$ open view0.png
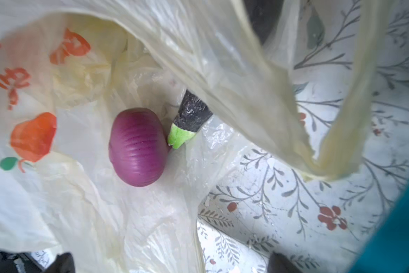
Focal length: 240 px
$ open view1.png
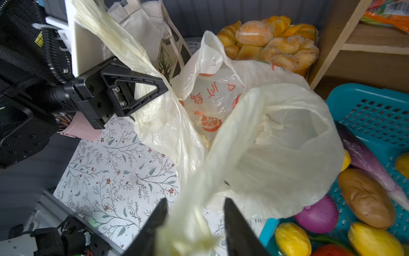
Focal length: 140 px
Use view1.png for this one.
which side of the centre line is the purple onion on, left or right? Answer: right
